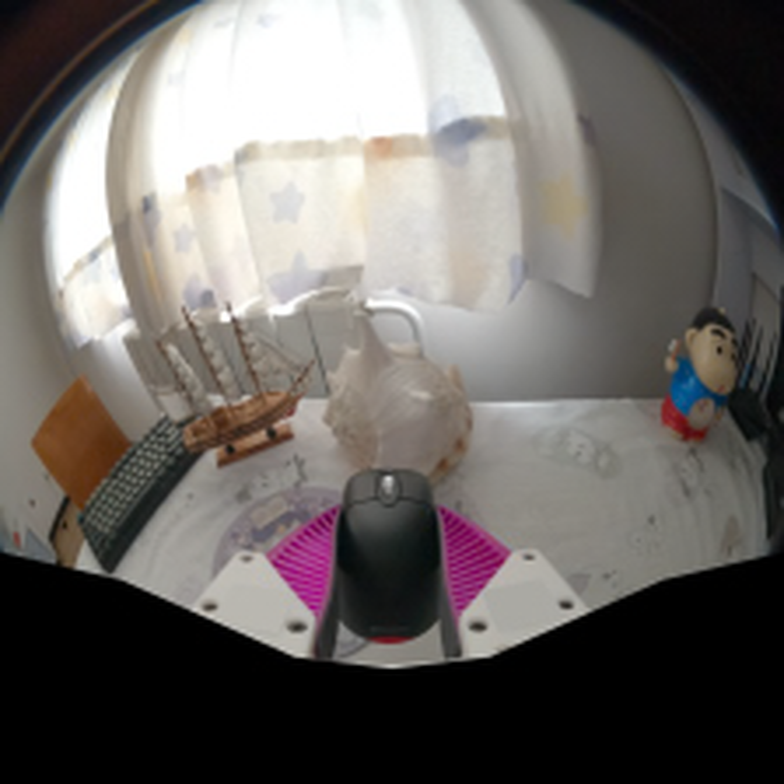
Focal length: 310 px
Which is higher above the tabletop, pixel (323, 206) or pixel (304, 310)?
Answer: Pixel (323, 206)
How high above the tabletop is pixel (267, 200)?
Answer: 333 mm
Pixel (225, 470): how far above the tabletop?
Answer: 0 mm
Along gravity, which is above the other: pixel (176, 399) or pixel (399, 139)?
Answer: Pixel (399, 139)
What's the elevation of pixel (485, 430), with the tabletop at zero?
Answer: 0 mm
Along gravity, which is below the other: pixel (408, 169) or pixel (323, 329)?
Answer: Pixel (323, 329)
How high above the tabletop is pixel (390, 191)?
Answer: 310 mm
